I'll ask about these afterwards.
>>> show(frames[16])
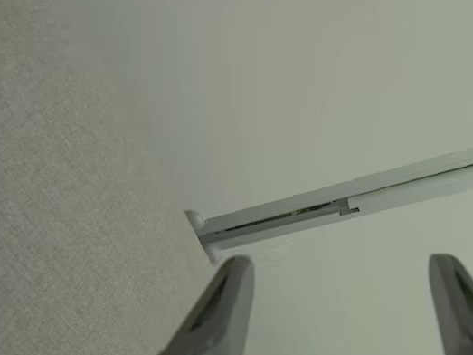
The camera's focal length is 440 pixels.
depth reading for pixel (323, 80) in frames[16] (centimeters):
67
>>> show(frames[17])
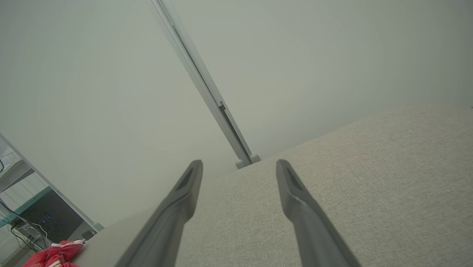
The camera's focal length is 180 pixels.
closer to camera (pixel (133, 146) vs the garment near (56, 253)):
garment near (56, 253)
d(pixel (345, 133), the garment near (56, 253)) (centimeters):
79
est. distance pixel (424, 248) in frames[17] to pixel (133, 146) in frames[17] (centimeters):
93
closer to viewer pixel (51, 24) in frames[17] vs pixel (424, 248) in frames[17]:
pixel (424, 248) in frames[17]
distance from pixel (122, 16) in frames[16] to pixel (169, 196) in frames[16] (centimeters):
36
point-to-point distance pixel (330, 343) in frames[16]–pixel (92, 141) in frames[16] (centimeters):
71
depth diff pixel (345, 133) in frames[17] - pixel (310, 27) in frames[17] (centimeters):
-19
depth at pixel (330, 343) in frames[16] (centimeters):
88
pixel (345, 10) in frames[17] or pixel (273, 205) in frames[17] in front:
pixel (273, 205) in frames[17]
